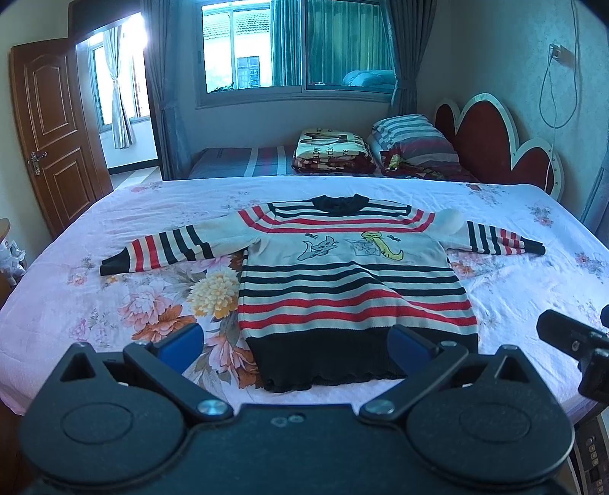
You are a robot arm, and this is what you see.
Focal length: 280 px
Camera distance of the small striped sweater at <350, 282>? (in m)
It's about 0.49 m away.
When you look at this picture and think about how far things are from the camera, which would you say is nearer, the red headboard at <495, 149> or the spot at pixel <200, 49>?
The red headboard at <495, 149> is closer.
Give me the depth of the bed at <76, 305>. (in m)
Depth: 0.42 m.
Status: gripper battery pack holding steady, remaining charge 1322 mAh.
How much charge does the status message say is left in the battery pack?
The battery pack has 1322 mAh of charge remaining.
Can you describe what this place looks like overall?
This is a bedroom with a striped sweater spread out flat on a pale floral sheet. Behind it are folded bedding, a red headboard with a scalloped white edge, and a curtained window. A brown door stands open on the left, and dark gripper parts fill the bottom of the view.
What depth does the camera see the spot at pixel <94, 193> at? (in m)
Approximately 2.03 m.
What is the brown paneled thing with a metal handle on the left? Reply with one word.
Door
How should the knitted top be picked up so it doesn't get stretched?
Gently, supporting both shoulders.
